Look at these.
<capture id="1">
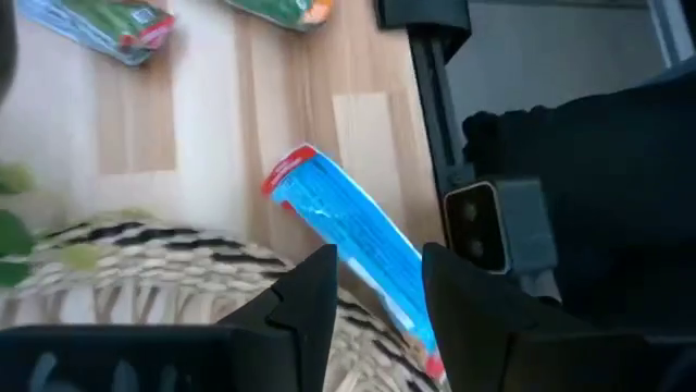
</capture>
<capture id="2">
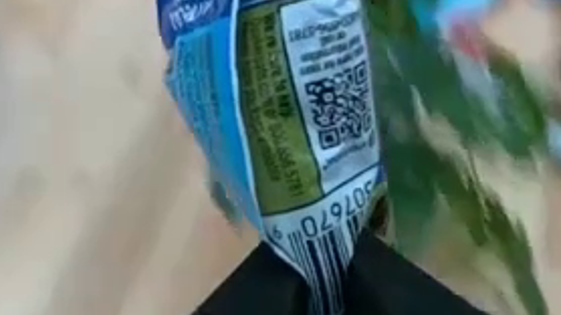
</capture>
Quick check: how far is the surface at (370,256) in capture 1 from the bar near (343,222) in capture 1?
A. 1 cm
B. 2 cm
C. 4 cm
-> B
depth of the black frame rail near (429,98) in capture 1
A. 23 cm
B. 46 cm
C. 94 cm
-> A
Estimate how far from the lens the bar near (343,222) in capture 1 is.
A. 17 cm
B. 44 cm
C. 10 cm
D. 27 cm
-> A
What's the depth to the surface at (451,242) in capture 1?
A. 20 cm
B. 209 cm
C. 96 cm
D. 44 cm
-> A
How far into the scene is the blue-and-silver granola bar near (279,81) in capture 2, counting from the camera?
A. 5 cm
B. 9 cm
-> B
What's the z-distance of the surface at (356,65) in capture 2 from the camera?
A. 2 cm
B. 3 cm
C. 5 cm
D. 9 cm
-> D
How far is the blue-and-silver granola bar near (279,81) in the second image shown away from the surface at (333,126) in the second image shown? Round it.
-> 1 cm.
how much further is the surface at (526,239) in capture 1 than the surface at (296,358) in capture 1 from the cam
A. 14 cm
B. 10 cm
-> B
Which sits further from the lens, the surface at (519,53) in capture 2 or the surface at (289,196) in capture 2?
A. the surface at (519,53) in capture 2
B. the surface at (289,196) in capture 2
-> A
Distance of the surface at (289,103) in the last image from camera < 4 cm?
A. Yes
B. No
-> B
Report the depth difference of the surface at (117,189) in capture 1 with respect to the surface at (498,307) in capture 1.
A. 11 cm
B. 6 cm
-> A
